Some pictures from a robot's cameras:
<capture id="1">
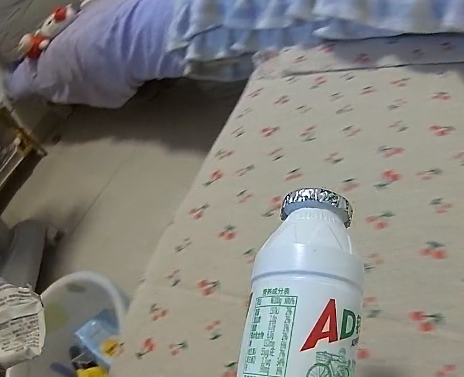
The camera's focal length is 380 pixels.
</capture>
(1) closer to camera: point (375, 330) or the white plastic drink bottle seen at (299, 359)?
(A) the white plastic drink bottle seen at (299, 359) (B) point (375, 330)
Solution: (A)
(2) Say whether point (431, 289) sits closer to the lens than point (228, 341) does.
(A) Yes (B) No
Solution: (A)
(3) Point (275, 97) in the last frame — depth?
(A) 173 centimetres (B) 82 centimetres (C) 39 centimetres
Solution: (C)
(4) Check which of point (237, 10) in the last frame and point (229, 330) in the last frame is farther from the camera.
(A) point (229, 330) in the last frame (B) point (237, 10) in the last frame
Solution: (B)
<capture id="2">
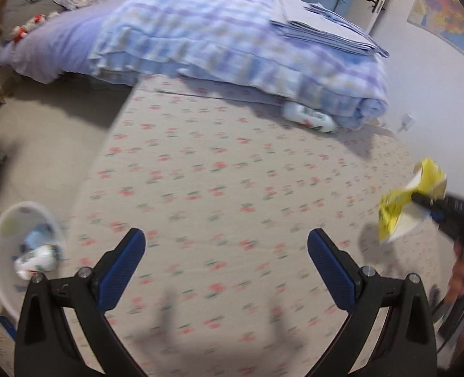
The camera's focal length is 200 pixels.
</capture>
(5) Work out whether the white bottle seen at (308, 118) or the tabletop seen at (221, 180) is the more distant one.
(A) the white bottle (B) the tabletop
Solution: (A)
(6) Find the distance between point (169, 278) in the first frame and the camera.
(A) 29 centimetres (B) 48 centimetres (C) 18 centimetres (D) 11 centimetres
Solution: (A)
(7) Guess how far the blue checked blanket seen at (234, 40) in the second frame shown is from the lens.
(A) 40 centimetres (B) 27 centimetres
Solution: (B)
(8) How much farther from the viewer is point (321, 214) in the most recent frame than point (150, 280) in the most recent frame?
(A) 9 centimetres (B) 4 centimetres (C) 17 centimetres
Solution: (A)
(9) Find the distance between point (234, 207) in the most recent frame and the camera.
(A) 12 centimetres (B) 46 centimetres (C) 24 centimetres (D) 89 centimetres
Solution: (C)
